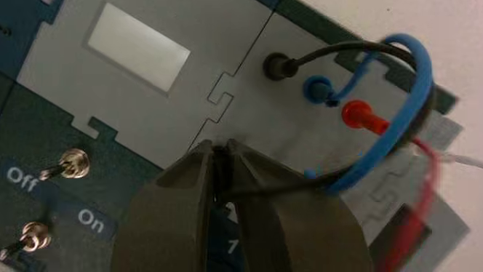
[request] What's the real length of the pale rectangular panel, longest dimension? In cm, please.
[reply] 4.9 centimetres
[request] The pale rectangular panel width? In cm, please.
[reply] 2.5 centimetres
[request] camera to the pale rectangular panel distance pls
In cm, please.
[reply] 15.8 centimetres
